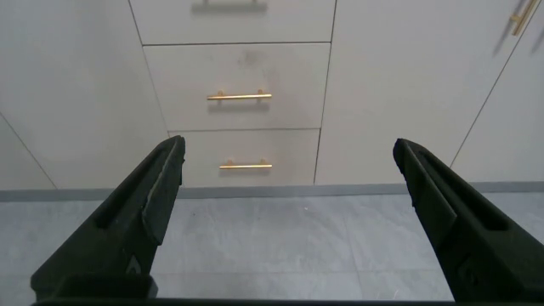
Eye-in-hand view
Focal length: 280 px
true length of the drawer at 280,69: 40.8 cm
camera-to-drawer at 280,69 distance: 64.5 cm
